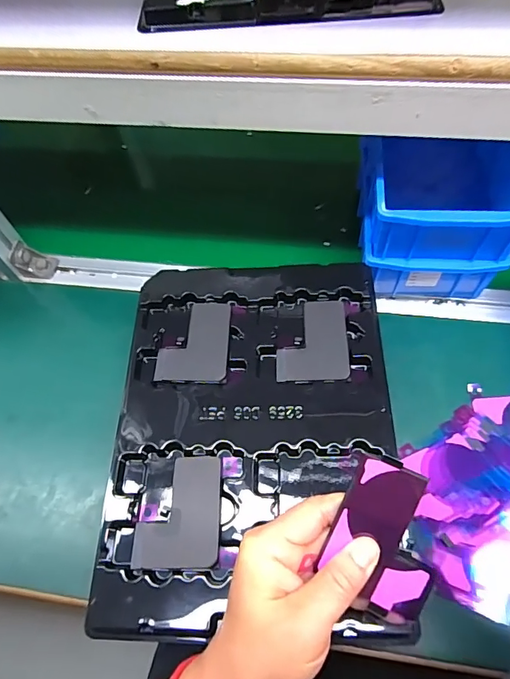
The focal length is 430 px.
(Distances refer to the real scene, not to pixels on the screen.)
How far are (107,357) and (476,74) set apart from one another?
1.298 feet

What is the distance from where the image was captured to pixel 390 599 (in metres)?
0.23

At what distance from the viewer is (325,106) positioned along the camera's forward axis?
0.31 meters

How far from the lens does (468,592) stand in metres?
0.32

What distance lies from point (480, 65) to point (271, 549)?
12.62 inches

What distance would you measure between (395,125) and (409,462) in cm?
26.9

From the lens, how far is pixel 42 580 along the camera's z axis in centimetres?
34.8

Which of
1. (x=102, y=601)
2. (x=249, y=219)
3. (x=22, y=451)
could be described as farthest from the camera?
(x=249, y=219)

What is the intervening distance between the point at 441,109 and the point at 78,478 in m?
0.41

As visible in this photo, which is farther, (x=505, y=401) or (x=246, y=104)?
(x=505, y=401)

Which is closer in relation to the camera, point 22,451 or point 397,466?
point 397,466

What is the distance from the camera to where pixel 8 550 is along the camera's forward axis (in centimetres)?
36.0

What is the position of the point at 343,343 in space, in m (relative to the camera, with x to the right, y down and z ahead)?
(0.074, 0.004, 0.364)

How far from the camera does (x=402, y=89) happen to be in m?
0.30

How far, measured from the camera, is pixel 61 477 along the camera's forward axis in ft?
1.26

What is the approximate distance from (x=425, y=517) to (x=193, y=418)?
203 mm

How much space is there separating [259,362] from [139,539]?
160 mm

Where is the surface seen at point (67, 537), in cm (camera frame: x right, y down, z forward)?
(-15.8, 16.6, 36.1)

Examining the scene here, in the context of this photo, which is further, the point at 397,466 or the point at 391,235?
the point at 391,235

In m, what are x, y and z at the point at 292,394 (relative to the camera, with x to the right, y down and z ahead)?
(0.030, 0.044, 0.343)

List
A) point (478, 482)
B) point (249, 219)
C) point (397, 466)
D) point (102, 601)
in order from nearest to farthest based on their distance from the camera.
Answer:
point (397, 466), point (102, 601), point (478, 482), point (249, 219)

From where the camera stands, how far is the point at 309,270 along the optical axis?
0.40m

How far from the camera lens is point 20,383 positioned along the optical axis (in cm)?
44.1
